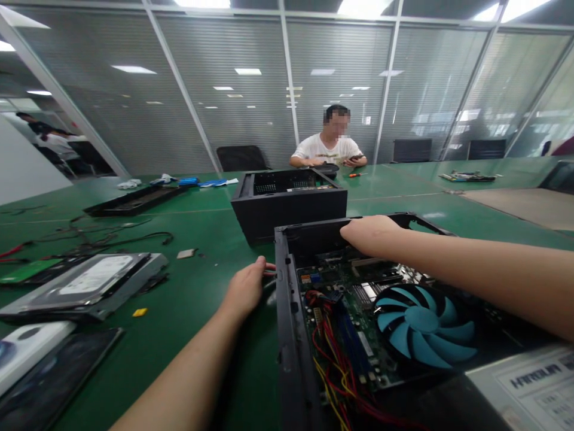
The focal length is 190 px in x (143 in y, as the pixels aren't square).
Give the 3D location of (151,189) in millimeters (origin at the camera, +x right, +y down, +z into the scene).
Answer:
(-707, -181, 1166)

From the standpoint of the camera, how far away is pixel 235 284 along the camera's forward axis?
12.46 inches

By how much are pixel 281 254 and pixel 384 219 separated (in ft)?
0.52

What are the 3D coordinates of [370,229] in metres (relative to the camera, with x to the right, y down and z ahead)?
(0.118, 0.027, 0.248)

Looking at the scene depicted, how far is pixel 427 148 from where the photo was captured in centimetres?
206.5

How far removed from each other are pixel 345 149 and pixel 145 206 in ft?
4.70

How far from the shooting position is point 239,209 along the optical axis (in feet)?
1.53

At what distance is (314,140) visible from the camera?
154.2cm

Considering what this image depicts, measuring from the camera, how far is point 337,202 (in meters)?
0.46

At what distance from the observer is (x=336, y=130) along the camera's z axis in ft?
4.82

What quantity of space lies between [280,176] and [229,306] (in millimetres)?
632

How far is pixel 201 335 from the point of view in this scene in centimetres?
25.2

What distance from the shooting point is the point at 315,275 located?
370 millimetres

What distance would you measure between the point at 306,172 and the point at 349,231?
0.57 metres

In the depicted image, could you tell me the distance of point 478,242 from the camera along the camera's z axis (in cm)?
15.3

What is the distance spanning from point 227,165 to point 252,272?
255.0 cm

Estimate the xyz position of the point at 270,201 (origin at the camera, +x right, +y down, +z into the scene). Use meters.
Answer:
(-0.034, -0.042, 0.451)
